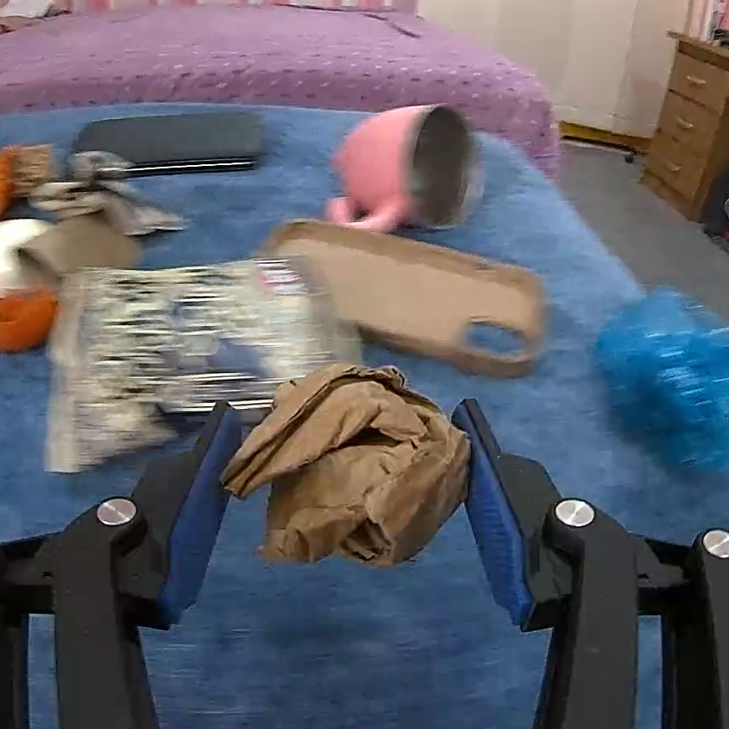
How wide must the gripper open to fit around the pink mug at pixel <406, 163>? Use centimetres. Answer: 9.6 cm
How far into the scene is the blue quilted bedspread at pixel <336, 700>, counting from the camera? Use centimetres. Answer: 10.7 cm
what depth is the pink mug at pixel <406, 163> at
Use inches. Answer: 11.3 in
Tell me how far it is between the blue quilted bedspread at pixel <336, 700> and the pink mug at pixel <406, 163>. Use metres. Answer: 0.258 m
